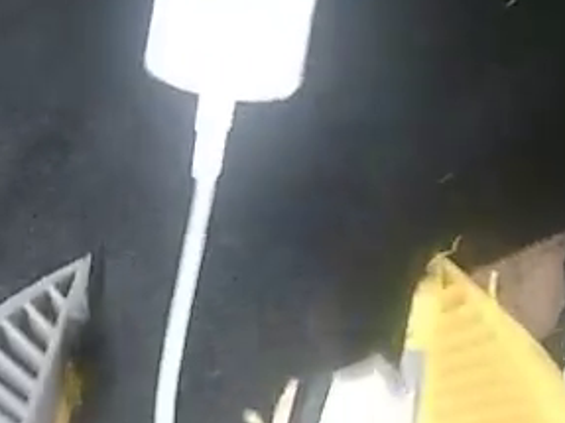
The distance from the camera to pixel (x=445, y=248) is 17 cm.
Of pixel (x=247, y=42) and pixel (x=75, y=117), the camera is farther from pixel (x=75, y=117).
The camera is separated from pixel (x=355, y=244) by 17 cm.
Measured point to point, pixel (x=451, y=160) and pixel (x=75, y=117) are 7 cm apart.
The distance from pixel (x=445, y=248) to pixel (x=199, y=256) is 5 cm.
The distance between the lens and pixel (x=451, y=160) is 16 cm.
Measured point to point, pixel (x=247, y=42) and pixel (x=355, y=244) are 5 cm apart.
